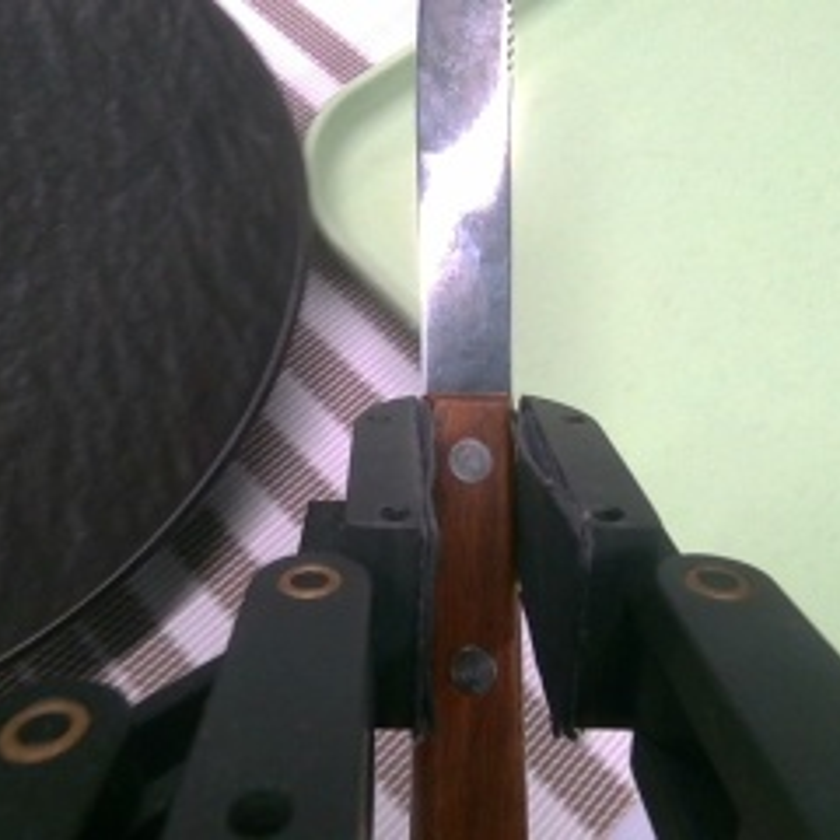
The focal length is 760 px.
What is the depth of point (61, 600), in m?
0.13
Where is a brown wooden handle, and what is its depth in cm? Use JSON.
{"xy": [470, 747], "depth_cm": 8.8}
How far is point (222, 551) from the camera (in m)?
0.16
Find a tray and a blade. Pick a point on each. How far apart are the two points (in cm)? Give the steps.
Tray: at (827, 180), depth ≈ 20.6 cm
Blade: at (467, 197), depth ≈ 10.5 cm
Gap across the image ≈ 11.4 cm
Depth gap = 20.6 - 10.5 = 10.1 cm
Total distance = √(gap across the image² + depth gap²) = √(11.4² + 10.1²) = 15.2 cm
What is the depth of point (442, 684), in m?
0.09
